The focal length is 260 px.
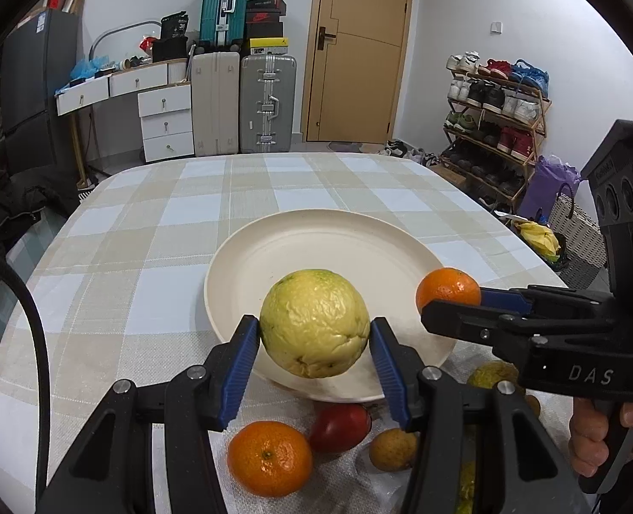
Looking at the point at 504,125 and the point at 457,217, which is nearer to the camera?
the point at 457,217

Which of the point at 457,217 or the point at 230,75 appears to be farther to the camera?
the point at 230,75

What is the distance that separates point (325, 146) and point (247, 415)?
9.272 feet

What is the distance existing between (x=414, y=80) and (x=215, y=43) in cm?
232.8

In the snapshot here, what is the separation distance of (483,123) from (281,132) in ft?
5.146

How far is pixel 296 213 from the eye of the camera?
26.4 centimetres

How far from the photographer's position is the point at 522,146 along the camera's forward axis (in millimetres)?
1076

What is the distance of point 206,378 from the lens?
0.068 metres

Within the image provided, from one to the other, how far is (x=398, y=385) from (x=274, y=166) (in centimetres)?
42.8

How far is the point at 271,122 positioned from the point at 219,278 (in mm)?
1879

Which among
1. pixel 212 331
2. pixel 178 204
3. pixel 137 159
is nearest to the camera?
pixel 212 331

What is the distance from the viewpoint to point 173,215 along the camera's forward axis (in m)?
0.281

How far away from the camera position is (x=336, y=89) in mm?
2457

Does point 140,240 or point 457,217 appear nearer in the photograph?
point 140,240

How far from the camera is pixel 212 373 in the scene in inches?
2.89

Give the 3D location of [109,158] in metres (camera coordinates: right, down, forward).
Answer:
(-2.057, -0.973, 1.864)

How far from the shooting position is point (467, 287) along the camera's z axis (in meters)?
0.128

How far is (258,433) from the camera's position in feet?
0.337

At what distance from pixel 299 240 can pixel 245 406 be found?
15.9 cm

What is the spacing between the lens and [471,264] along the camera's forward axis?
0.887 feet

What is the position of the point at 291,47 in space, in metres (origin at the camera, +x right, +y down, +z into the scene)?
(-0.248, -2.079, 1.992)

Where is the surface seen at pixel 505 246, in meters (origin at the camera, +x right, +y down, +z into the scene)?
(0.285, -0.014, 0.321)

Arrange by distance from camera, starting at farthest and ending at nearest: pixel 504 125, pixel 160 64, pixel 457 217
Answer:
pixel 504 125, pixel 160 64, pixel 457 217
